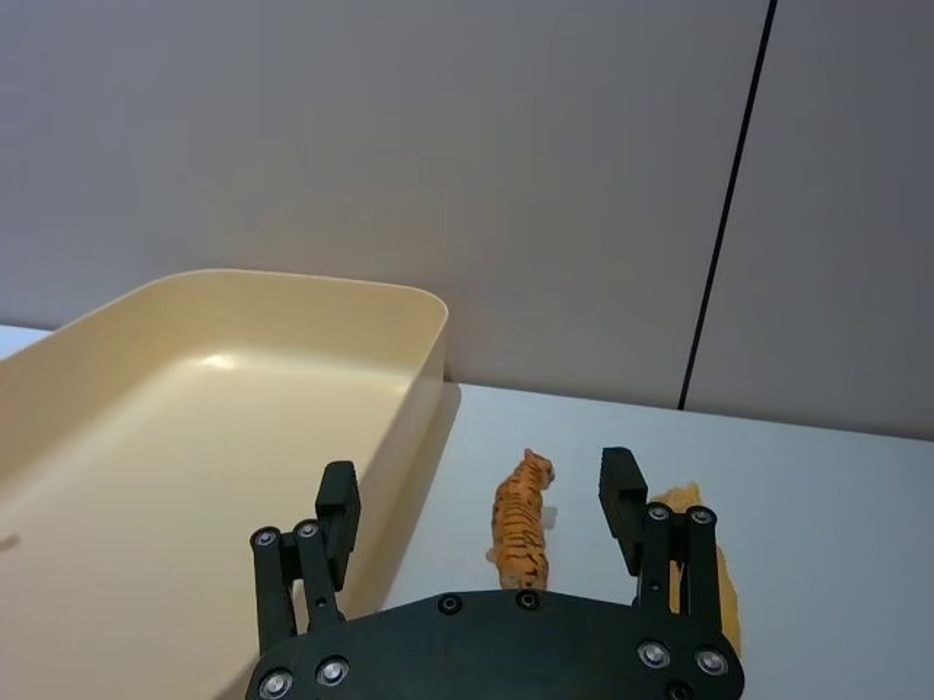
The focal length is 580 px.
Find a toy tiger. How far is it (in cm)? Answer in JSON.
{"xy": [517, 553], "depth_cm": 26.2}
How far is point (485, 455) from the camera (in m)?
0.399
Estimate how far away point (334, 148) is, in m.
0.407
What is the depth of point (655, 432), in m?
0.425
